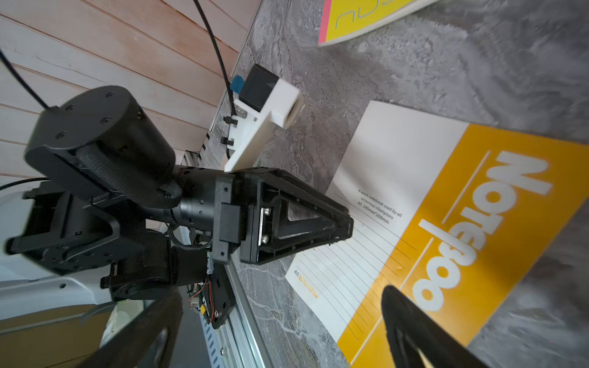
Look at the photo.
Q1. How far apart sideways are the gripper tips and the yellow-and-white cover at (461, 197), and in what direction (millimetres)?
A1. Just about 124 millimetres to the right.

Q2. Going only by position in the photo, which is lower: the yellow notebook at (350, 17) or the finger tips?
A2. The finger tips are lower in the photo.

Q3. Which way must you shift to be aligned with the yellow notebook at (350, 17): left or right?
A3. I'd say right.

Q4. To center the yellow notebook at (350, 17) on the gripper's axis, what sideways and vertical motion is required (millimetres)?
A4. Go 68 millimetres to the right and 135 millimetres up.

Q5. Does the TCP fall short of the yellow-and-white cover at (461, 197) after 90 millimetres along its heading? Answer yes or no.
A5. no

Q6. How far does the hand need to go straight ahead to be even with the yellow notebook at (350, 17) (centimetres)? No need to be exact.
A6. Estimated 20 centimetres.

